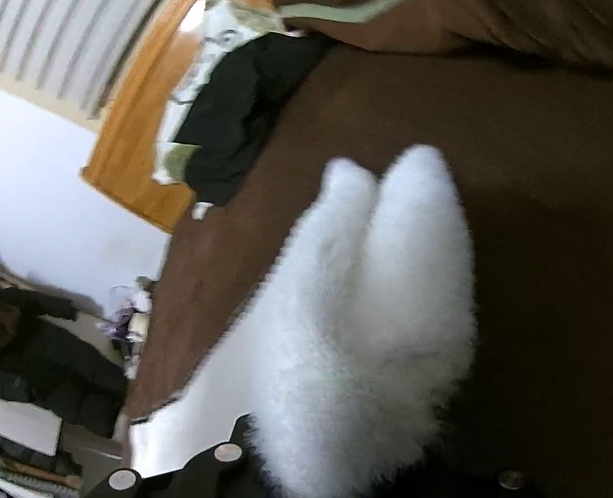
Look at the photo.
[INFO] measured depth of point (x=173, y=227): 128.7 centimeters
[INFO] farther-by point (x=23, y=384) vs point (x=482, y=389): 90.3 centimeters
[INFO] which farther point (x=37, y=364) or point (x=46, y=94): point (x=37, y=364)
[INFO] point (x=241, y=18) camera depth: 83.0 centimeters
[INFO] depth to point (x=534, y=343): 12.8 centimeters
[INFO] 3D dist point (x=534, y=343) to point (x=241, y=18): 103.8 centimeters
